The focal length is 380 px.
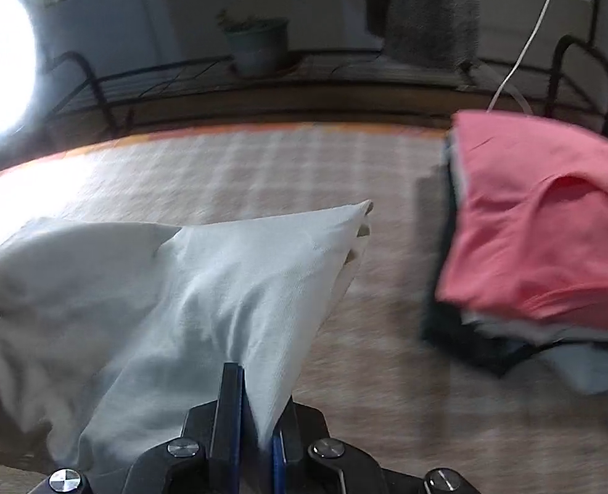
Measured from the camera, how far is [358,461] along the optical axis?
71mm

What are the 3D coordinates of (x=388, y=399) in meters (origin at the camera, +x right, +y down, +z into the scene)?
(0.055, 0.093, 0.219)

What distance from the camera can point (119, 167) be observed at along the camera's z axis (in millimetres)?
427

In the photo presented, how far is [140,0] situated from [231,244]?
1504 mm

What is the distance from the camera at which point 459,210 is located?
27.8 centimetres

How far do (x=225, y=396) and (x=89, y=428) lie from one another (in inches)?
2.95

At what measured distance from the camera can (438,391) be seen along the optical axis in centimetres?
22.0

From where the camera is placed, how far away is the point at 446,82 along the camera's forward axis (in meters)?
0.778

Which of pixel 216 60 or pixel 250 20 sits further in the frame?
pixel 216 60

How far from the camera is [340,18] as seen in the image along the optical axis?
1200mm

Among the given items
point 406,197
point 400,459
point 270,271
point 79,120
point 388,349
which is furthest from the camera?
point 79,120

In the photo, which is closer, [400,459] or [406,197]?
[400,459]

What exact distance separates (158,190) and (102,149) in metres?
0.183

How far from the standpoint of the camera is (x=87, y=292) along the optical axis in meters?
0.160

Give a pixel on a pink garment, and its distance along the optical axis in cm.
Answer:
(570,240), 20.9 cm

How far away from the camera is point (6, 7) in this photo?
35.4cm

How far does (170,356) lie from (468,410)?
0.606ft

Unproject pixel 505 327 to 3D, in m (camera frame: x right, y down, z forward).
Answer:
(0.128, 0.047, 0.210)
